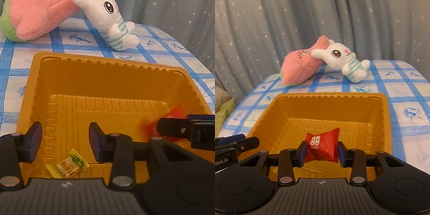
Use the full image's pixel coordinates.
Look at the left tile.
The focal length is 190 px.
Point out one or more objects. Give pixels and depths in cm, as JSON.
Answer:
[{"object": "small yellow-green wrapped candy", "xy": [71, 165], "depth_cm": 22.0}]

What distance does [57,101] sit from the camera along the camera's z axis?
0.30m

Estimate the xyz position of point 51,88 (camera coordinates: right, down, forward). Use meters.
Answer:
(-0.088, -0.030, 0.295)

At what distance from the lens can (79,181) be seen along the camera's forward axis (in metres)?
0.07

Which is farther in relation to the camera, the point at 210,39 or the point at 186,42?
the point at 210,39

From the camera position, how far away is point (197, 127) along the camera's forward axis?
161mm

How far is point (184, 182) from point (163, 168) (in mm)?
12

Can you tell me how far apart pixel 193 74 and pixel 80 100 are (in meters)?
0.34

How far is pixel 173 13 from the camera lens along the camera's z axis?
75.9 centimetres

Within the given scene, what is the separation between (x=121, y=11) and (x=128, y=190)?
0.70 m

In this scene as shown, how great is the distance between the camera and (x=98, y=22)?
0.39 metres

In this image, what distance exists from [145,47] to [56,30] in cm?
26.1

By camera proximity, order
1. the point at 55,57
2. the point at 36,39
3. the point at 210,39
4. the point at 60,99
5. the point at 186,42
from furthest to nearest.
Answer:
the point at 210,39, the point at 186,42, the point at 36,39, the point at 60,99, the point at 55,57

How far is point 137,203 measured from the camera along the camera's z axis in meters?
0.06

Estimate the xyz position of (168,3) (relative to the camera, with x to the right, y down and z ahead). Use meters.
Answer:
(0.291, -0.433, 0.727)

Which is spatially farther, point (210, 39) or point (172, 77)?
point (210, 39)

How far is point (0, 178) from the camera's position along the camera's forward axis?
2.33 inches

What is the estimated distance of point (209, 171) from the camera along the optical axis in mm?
69
